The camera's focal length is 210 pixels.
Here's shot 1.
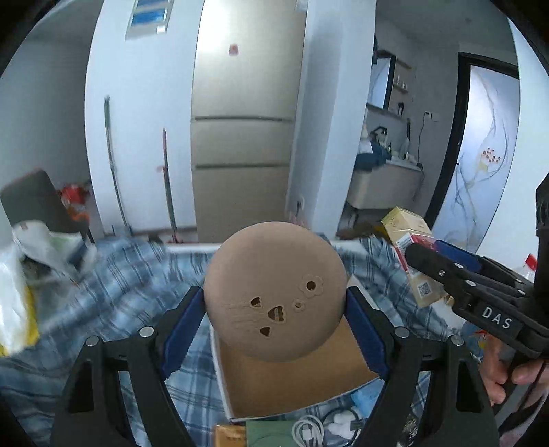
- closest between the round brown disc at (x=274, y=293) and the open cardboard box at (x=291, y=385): the round brown disc
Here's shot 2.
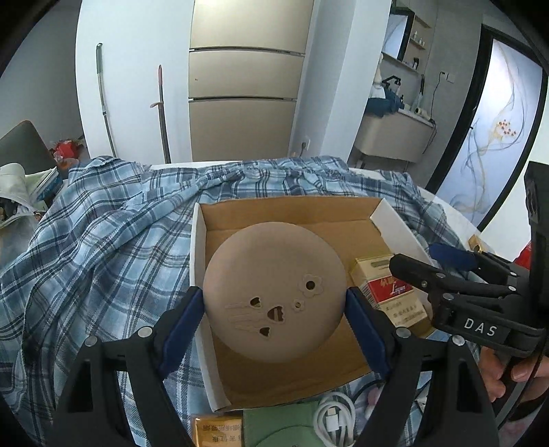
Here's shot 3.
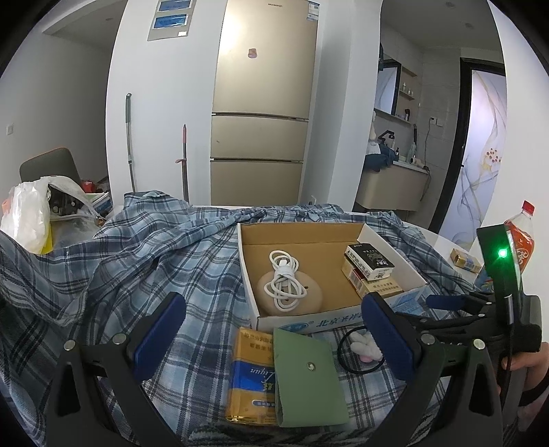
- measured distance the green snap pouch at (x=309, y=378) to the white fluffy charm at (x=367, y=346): 0.070 m
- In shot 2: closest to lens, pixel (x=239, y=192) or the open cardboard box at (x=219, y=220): the open cardboard box at (x=219, y=220)
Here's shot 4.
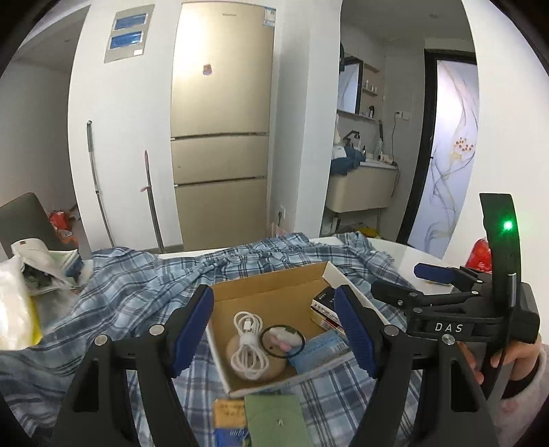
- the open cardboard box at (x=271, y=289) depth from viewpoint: 0.368 m
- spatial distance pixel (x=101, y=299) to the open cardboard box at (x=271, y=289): 0.315 m
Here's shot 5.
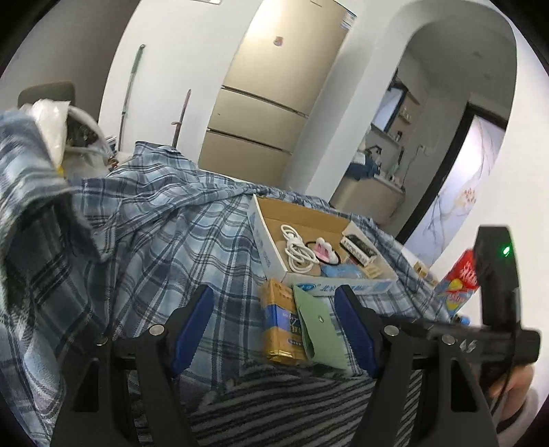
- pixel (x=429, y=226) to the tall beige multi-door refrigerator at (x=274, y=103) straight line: 1.798 m
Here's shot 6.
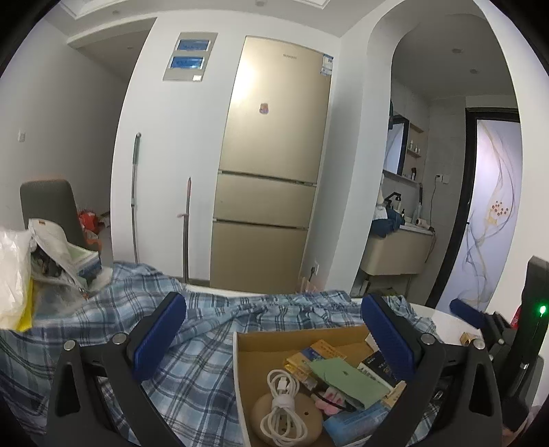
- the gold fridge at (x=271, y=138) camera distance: 0.987 m
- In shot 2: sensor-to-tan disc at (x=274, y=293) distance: 0.102 m
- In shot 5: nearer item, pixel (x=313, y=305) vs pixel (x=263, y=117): pixel (x=313, y=305)
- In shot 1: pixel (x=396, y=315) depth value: 0.308 m
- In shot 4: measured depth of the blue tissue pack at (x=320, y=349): 0.237 m
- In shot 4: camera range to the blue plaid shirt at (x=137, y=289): 0.318 m
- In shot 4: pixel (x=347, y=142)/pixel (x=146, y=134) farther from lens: pixel (x=347, y=142)
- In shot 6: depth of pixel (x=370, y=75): 1.028 m
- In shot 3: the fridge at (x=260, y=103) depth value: 0.947 m
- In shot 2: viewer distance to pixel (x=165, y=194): 0.254 m
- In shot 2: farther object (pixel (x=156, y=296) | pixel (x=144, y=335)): pixel (x=156, y=296)
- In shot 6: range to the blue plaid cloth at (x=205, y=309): 0.343 m
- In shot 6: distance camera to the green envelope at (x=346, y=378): 0.195 m
